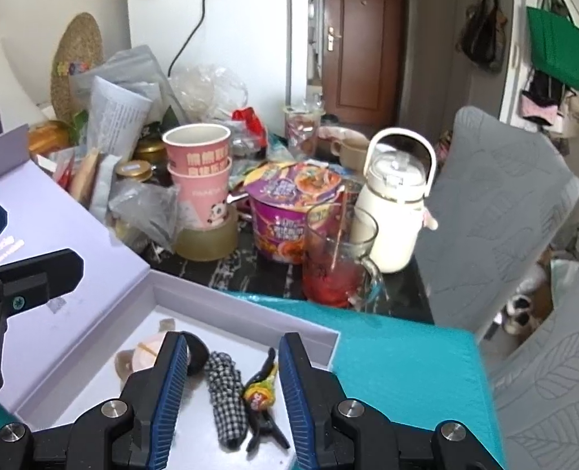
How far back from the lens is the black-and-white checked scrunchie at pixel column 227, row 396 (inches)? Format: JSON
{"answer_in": 10.9}
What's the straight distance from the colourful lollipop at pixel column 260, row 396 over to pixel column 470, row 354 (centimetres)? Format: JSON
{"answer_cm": 24.7}
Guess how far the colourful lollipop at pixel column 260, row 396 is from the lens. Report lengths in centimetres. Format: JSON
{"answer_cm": 26.2}
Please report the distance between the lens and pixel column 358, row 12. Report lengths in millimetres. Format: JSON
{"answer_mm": 3037}
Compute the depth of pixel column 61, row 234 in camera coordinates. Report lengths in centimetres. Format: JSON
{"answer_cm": 31.3}
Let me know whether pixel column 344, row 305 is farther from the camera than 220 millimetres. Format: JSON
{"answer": true}
